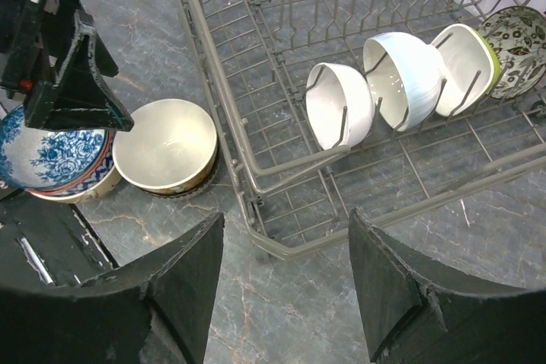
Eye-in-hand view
Question: How far ahead, along the approach direction, is the patterned-rim bowl at 103,166 from the gripper fingers, in cm?
Answer: 16.0 centimeters

Question: whats the distance gripper tips -> the blue-and-white bowl at 40,158
(in cm)
Answer: 37.4 centimeters

Question: Is the patterned-rim bowl at 103,166 on the left or right of the gripper as seen in the photo?
Answer: left

Question: How far is the plain white bowl at 327,94 laterally from where the fingertips are, in cm?
Answer: right: 5.1 centimeters

Question: tcp to the plain white bowl at 327,94 along the approach axis, how far
(in cm)
Answer: 27.3 centimeters

